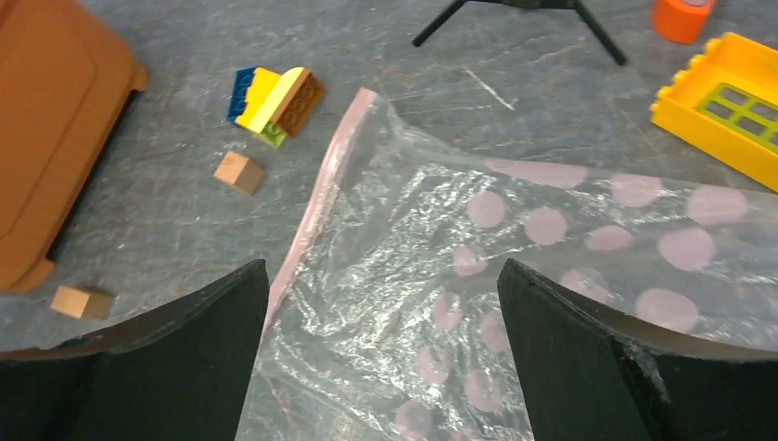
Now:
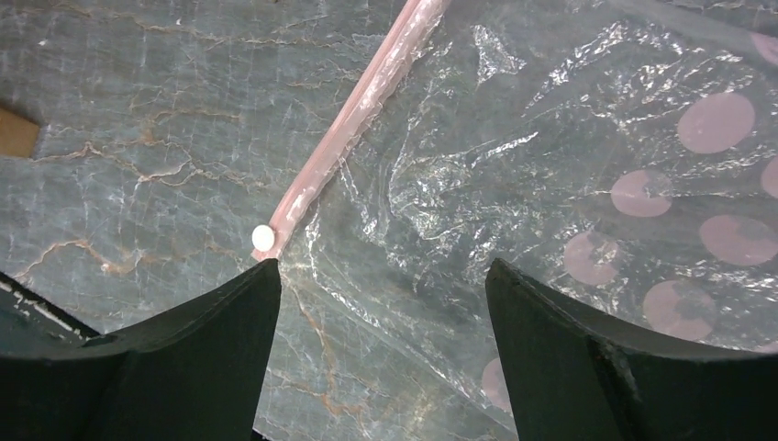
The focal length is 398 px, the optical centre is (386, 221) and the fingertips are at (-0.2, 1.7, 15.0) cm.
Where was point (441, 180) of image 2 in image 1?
[351, 281]
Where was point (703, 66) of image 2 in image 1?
[465, 180]
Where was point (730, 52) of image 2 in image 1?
[476, 170]
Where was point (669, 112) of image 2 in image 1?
[458, 207]
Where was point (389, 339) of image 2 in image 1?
[334, 405]
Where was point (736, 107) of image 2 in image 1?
[485, 198]
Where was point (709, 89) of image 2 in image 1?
[473, 191]
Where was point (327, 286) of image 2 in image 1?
[289, 371]
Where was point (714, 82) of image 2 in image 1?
[473, 187]
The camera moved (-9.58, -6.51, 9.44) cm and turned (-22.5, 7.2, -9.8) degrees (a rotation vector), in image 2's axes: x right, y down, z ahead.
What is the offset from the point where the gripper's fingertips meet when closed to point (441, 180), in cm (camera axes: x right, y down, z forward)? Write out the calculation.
Match in image 1: (351, 281)
Lens distortion: small
With the camera's turn undone = (351, 281) rotated by (22.5, -7.2, 9.8) degrees = (302, 111)
Parallax in x = 302 - 441 = -139 px
Pixels from centre = 302 - 386 = -84 px
Depth = (focal length · move right - pixels from centre · move ahead) / parallax = (398 · (-9.58) - (-84) · 9.44) / (-139) = (-3812.84 - (-792.96)) / (-139) = -3019.88 / (-139) = 21.7 cm
Right of the camera = (x - centre x) · depth / focal length = (441 - 386) · 21.7 / 398 = 3.0 cm
Down from the camera = (y - centre y) · depth / focal length = (180 - 221) · 21.7 / 398 = -2.2 cm
Offset = (right, down, depth) - fingertips = (3.0, -2.2, 21.7) - (-0.2, 1.7, 15.0) = (3.2, -3.9, 6.7) cm
If I closed now, would that point be between the fingertips? no
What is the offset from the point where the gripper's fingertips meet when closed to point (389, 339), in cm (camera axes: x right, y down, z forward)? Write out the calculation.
Match in image 1: (334, 405)
Lens distortion: small
With the camera's turn undone = (334, 405) rotated by (22.5, -7.2, 9.8) degrees = (273, 225)
Parallax in x = 273 - 389 = -116 px
Pixels from centre = 273 - 386 = -113 px
Depth = (focal length · move right - pixels from centre · move ahead) / parallax = (398 · (-9.58) - (-113) · 9.44) / (-116) = (-3812.84 - (-1066.72)) / (-116) = -2746.12 / (-116) = 23.7 cm
Right of the camera = (x - centre x) · depth / focal length = (389 - 386) · 23.7 / 398 = 0.2 cm
Down from the camera = (y - centre y) · depth / focal length = (339 - 221) · 23.7 / 398 = 7.0 cm
Offset = (right, down, depth) - fingertips = (0.2, 7.0, 23.7) - (-0.2, 1.7, 15.0) = (0.4, 5.3, 8.7) cm
If I closed now, would that point be between the fingertips? no
